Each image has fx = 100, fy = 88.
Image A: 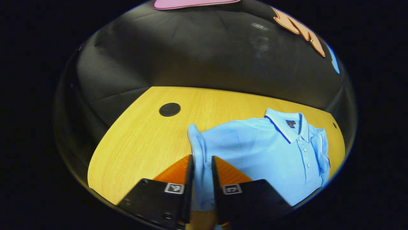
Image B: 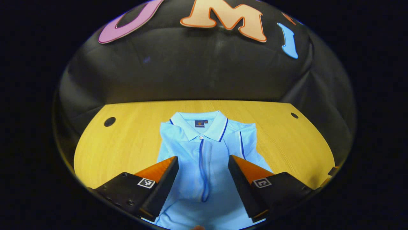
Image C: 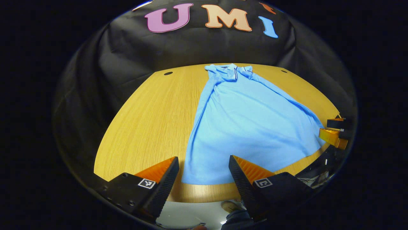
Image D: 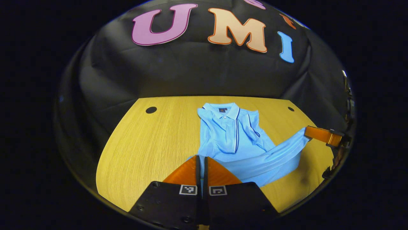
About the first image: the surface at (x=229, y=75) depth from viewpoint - 25.9 cm
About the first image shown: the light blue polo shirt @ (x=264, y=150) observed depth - 14.6 cm
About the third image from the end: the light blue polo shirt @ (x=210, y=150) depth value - 20.7 cm
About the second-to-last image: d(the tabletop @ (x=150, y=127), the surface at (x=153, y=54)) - 58.9 cm
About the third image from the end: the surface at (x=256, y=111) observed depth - 35.3 cm
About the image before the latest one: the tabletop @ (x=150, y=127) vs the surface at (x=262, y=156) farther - the tabletop @ (x=150, y=127)
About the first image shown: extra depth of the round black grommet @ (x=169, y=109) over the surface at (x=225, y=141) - 6.3 cm
